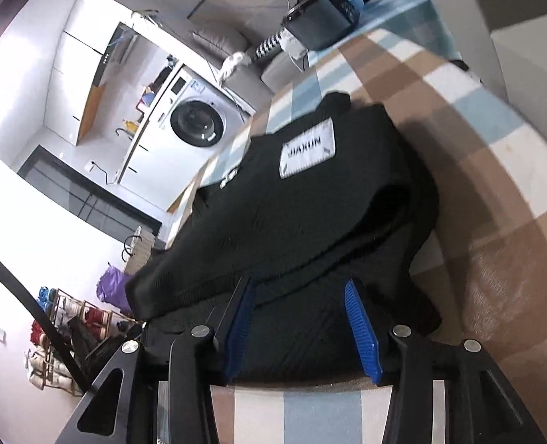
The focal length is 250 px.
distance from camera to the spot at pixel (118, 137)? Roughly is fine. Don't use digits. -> two thousand eight hundred ten millimetres
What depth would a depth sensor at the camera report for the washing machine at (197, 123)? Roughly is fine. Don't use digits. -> two thousand one hundred ten millimetres
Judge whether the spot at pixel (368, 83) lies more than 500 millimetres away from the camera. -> no
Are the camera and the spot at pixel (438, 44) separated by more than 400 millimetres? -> yes
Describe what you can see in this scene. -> A folded dark garment with a white name label lies on a checked cloth in front of two gripper fingers. Behind it is a tilted view of a room with white cabinets, a washing machine and some other household items. A rack holding what look like spools of thread stands off to the left.
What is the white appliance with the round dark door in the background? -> A front-loading washing machine.
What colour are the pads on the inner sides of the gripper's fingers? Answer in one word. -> Blue
